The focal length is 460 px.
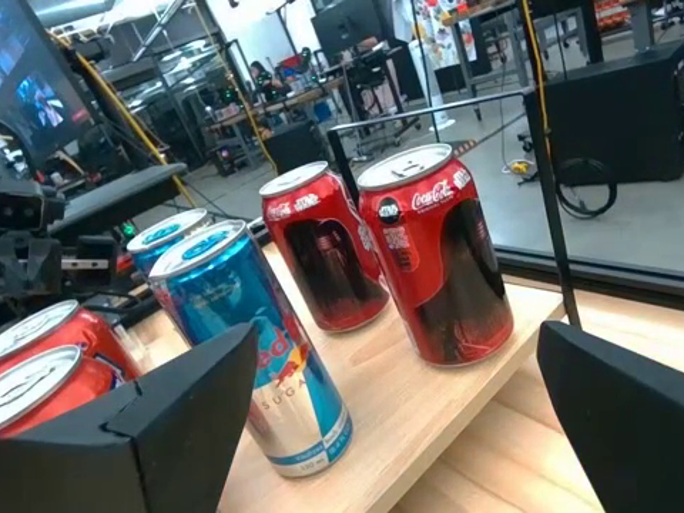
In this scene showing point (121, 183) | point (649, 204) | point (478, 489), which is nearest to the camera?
point (478, 489)

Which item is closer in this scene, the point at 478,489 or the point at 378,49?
the point at 478,489

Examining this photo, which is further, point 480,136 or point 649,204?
point 480,136

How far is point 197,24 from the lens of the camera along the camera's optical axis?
4482 mm

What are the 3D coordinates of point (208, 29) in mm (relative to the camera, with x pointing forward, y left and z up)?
(4409, 1253, 2145)

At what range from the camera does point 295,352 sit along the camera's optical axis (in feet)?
0.77

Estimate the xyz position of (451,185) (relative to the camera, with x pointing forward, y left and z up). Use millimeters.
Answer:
(235, -56, 36)

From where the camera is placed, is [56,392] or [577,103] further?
[577,103]

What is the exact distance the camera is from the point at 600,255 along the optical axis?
5.975ft

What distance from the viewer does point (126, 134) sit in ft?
4.31

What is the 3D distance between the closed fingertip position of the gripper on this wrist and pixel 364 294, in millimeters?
245

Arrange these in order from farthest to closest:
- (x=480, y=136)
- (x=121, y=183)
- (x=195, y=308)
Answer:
(x=480, y=136), (x=121, y=183), (x=195, y=308)

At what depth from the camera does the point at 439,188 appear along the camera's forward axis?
23.3cm

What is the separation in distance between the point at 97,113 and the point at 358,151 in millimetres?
3880

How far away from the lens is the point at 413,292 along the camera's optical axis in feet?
0.84

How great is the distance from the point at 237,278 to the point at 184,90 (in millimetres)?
4865

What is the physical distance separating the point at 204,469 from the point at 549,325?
0.08 m

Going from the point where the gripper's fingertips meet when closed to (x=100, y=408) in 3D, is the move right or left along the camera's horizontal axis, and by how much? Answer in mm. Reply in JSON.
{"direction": "left", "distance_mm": 49}

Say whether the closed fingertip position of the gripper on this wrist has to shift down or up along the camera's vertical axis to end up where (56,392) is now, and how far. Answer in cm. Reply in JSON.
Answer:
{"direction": "down", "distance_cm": 3.3}

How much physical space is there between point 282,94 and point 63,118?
3.77 m

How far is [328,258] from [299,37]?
15.362 ft

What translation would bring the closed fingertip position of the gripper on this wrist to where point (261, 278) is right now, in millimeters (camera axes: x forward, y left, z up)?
(114, 53, 9)

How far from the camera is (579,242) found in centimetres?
196.4

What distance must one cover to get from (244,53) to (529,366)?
4.88m

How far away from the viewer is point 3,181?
50.5 cm

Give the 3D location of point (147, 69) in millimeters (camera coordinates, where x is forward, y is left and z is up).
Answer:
(4452, 1842, 1779)

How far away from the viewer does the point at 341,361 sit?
335mm
